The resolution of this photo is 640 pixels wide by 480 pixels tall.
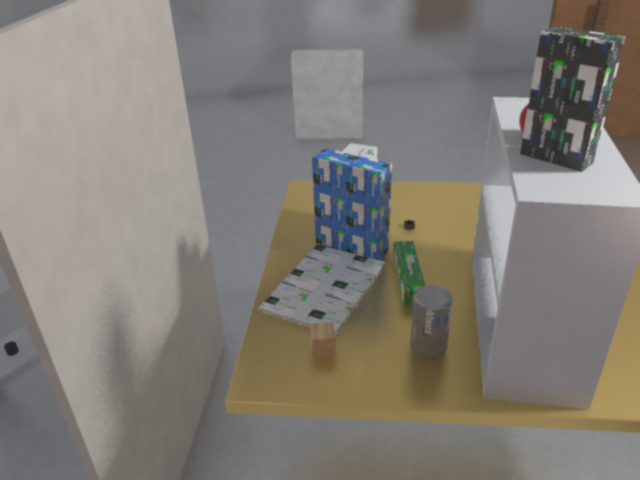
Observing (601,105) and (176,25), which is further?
(176,25)

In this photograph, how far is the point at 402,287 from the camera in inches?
45.04

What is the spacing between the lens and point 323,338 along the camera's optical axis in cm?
99.9

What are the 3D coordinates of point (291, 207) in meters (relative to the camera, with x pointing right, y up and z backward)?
(-0.074, 0.085, -1.483)

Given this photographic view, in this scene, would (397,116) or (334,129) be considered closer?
(334,129)

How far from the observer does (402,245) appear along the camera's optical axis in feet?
4.107

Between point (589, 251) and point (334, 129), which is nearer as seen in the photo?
point (589, 251)

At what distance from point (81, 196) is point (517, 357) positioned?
2.530ft

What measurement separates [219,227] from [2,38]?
188.2 centimetres

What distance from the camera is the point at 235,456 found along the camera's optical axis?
159.5cm

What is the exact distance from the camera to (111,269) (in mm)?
1110

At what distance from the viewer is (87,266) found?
101.6 centimetres

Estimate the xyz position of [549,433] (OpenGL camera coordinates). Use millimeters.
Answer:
(656, -553, -1625)

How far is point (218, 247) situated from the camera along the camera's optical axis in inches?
98.39

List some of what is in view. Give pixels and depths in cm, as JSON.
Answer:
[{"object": "book", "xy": [323, 288], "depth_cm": 117.1}, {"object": "can", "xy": [430, 321], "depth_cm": 95.3}]

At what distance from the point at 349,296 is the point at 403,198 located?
17.76 inches

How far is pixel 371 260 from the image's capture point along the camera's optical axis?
4.101ft

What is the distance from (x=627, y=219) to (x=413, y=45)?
387.6 cm
